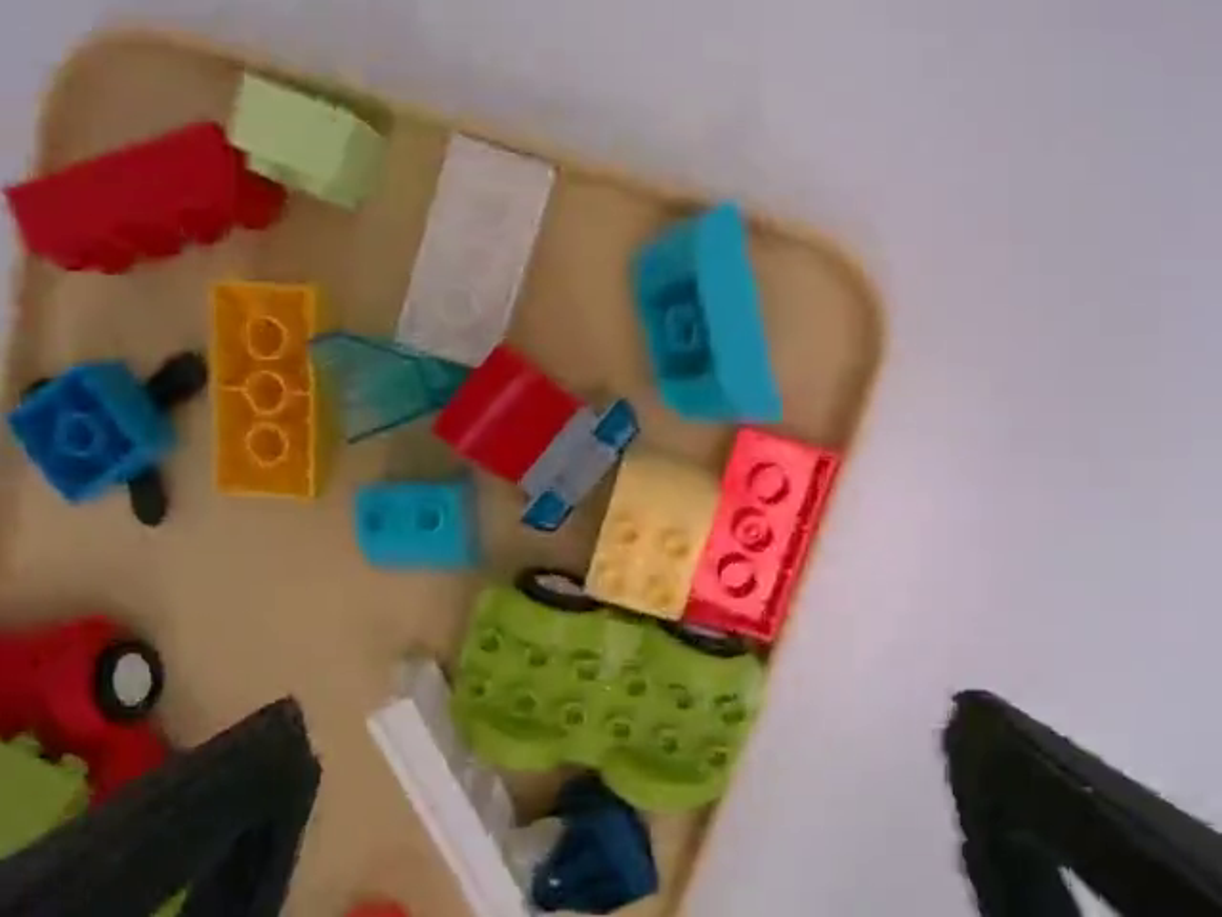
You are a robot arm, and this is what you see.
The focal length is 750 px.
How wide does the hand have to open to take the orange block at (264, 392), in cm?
3.4
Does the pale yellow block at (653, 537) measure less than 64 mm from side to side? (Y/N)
Y
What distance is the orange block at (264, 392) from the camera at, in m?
0.231
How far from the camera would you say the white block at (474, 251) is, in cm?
22.9
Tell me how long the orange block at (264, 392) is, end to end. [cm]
6.6
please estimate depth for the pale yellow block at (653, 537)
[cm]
23.7
